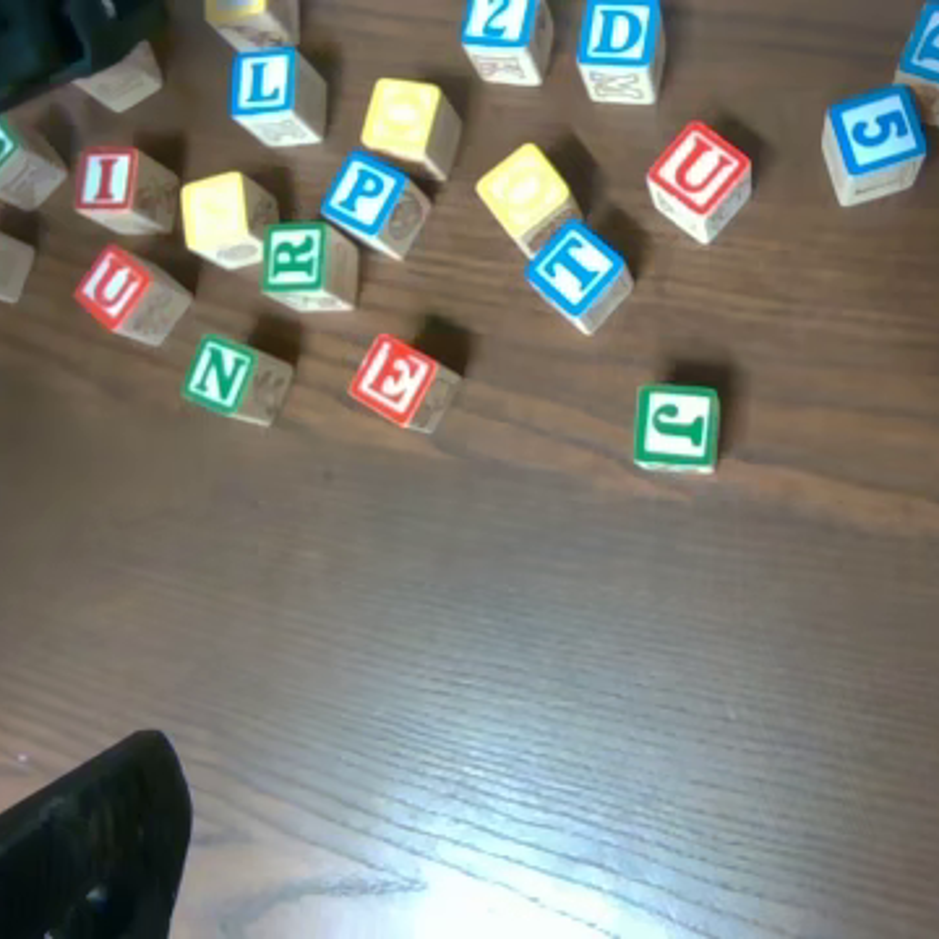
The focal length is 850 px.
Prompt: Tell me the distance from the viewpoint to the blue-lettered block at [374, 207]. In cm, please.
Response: 35.3

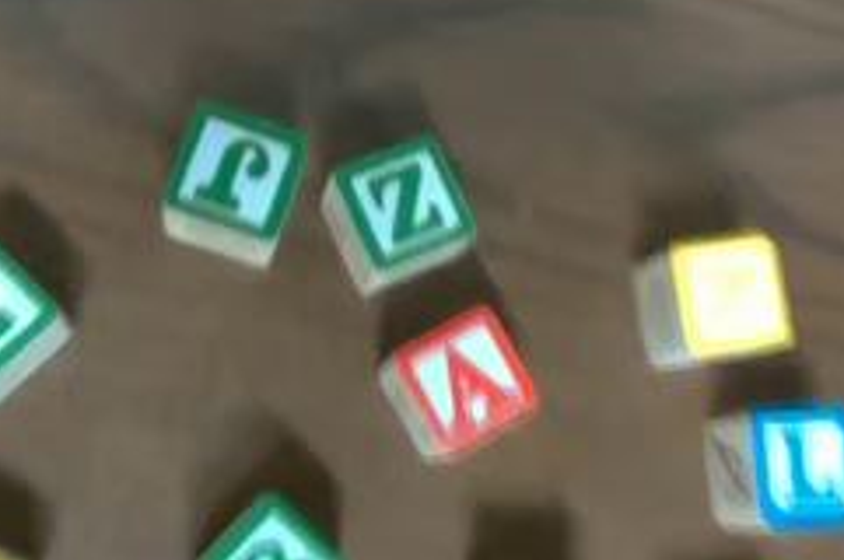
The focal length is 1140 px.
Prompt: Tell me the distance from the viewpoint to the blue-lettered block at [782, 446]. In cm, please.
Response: 30.6

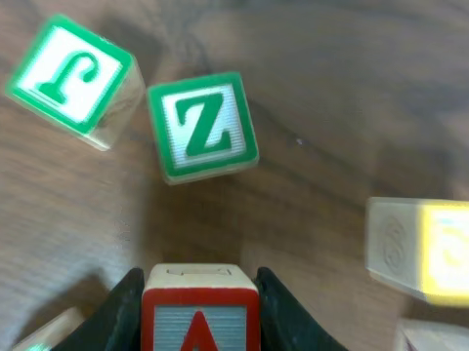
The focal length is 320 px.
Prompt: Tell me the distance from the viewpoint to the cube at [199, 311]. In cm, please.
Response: 7.3

